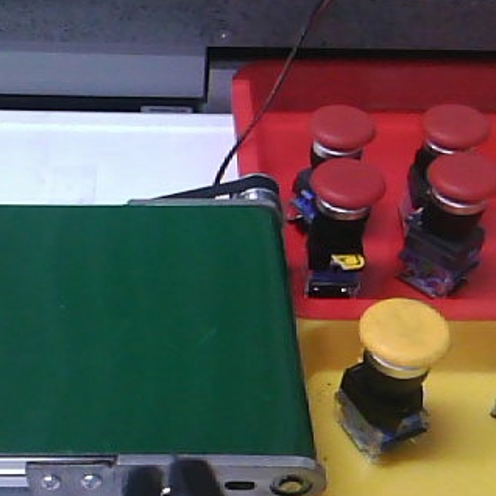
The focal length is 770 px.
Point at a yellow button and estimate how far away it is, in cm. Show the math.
Location: (404, 333)
Edges: (359, 333), (448, 333)
Size in the image = 448 − 359 = 89 px
Actual size ≈ 3.6 cm
Distance = focal length × actual size ÷ size in the image = 770 × 3.6 ÷ 89 = 31.1 cm
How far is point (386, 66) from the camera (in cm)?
54.7
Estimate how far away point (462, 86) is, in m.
0.557
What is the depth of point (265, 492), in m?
0.299
